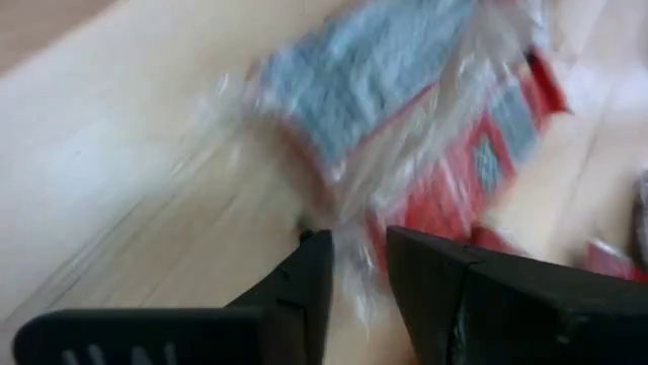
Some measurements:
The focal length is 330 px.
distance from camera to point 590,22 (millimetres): 235
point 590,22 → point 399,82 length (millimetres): 198
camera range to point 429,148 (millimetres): 148
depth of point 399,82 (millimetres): 143
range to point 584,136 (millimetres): 220
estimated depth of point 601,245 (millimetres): 214
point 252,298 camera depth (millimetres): 62
